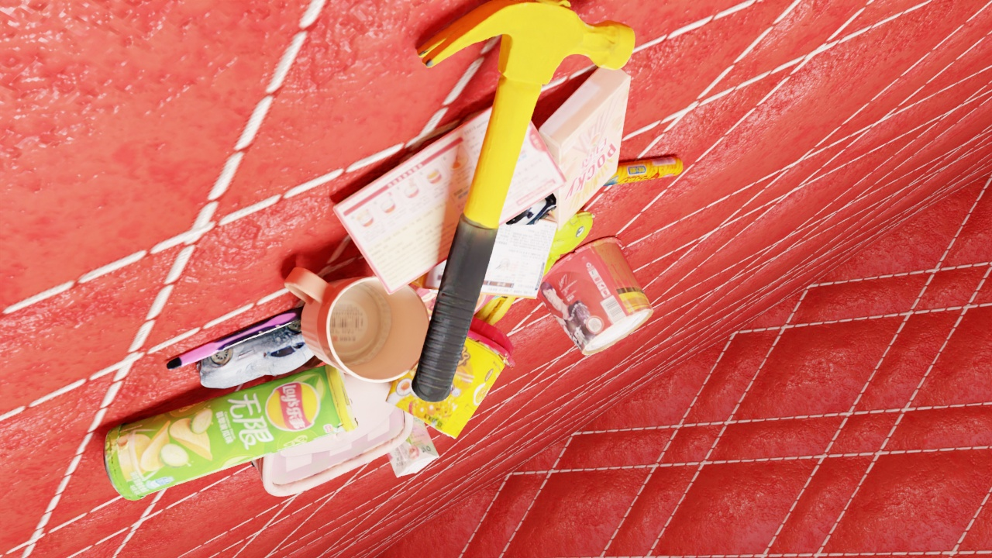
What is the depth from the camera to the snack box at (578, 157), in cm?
61.1
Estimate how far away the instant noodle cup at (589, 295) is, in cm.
93.8
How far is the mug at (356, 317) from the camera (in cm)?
58.7
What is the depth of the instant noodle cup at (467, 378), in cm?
79.2
